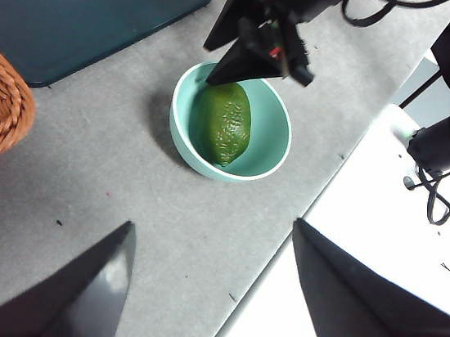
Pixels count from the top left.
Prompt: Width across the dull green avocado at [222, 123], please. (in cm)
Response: 5 cm wide.

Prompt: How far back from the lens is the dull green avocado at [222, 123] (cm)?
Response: I'd say 34 cm.

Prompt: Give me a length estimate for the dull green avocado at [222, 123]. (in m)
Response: I'd guess 0.08 m.

